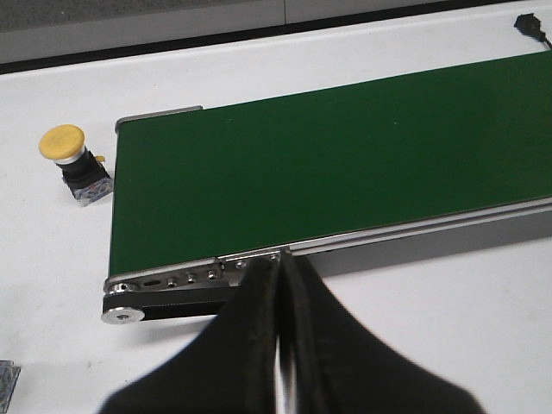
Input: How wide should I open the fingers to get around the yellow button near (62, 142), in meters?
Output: ~0.037m
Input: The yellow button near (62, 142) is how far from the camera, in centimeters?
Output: ~36.8cm
